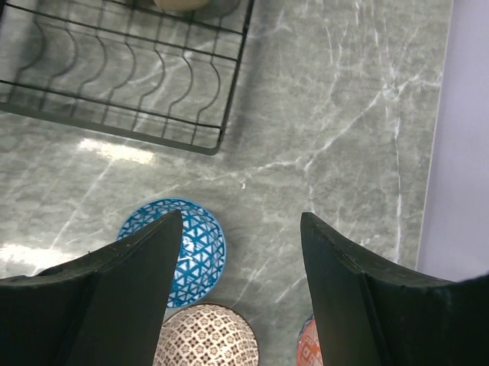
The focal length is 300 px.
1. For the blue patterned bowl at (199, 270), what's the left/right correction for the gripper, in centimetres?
left by 5.5
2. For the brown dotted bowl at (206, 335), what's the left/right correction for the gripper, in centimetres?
left by 4.4
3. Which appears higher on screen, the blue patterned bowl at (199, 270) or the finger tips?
the finger tips
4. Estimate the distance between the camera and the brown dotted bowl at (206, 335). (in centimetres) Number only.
33.6
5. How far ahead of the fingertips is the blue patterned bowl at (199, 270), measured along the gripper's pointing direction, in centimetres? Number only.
6.6
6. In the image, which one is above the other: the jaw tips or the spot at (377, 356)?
the jaw tips
